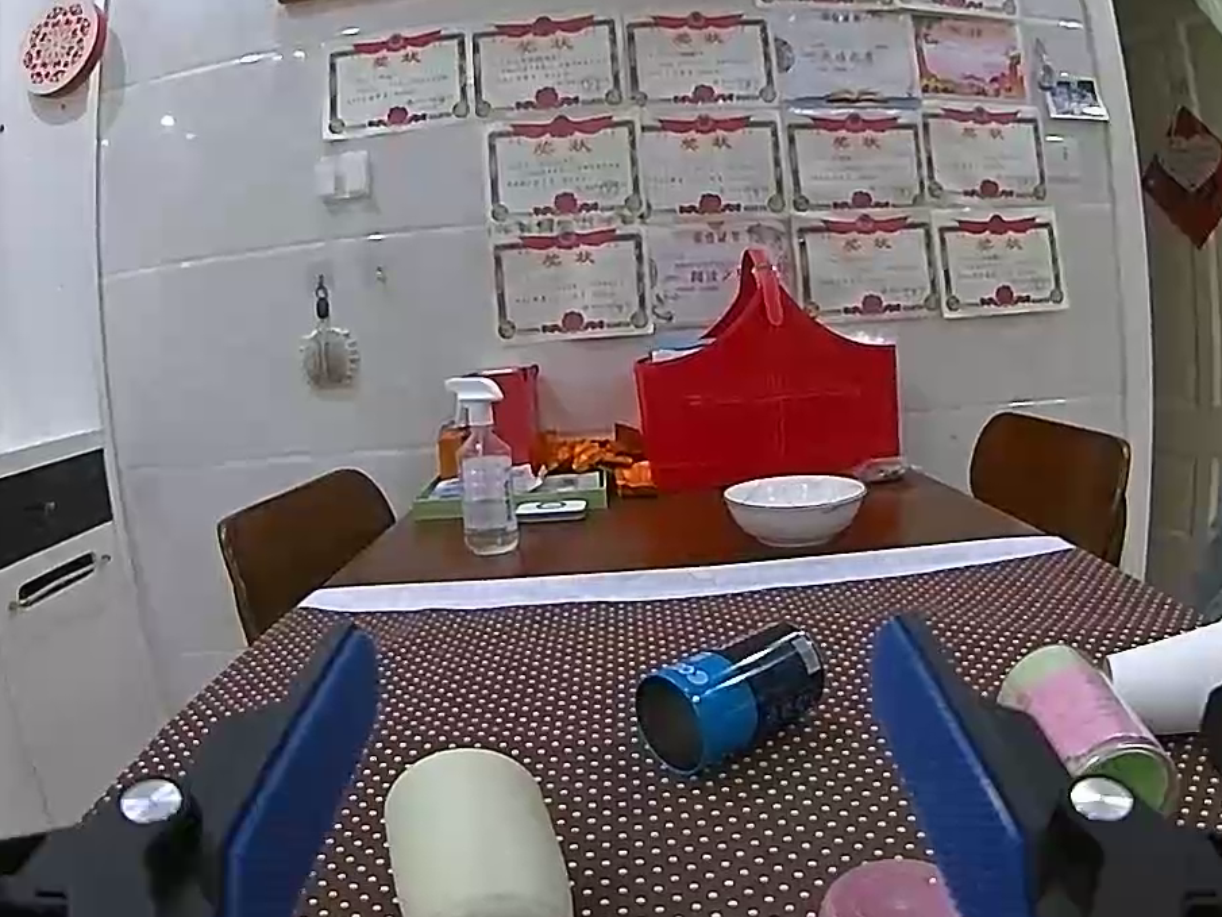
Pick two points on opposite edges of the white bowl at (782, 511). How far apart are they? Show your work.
Real size ≈ 14.8 cm
Edges: (729, 511), (856, 511)
Size in pixels = 856 − 729 = 127 px
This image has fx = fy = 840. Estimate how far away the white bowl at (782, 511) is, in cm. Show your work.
Distance = focal length × real size / size in pixels = 840 × 14.8 / 127 = 97.9 cm
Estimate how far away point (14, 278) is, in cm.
143.1
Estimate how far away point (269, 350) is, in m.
1.487
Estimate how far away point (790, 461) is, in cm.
132.0
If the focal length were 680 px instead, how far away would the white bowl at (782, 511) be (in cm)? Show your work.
Distance = focal length × real size / size in pixels = 680 × 14.8 / 127 = 79.2 cm
